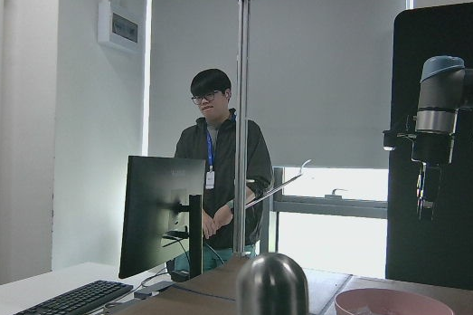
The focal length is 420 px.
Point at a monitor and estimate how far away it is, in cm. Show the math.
Position in the image: (162, 229)
Edge pixels: (160, 263), (165, 158)
Size in pixels = √((165 − 160)² + (263 − 158)²) = 105 px
Actual size ≈ 31.3 cm
Depth = focal length × actual size / size in pixels = 420 × 31.3 / 105 = 125.2 cm
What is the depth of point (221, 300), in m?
1.027
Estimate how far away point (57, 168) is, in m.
2.256
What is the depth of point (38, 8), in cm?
228.5
